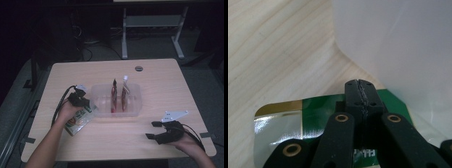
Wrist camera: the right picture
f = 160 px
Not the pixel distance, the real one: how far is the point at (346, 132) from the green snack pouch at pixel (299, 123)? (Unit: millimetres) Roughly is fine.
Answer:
approximately 55 mm
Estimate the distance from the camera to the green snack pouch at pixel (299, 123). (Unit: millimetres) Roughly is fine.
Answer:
approximately 106 mm
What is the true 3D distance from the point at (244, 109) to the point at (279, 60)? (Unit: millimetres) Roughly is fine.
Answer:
approximately 41 mm
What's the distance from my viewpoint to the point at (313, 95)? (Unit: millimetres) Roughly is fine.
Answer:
approximately 113 mm
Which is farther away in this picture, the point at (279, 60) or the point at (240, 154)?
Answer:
the point at (279, 60)
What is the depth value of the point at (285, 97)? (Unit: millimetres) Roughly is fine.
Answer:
approximately 111 mm
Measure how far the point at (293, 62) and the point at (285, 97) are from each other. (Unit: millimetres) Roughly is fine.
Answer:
approximately 27 mm
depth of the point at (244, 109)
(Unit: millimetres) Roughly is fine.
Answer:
approximately 106 mm
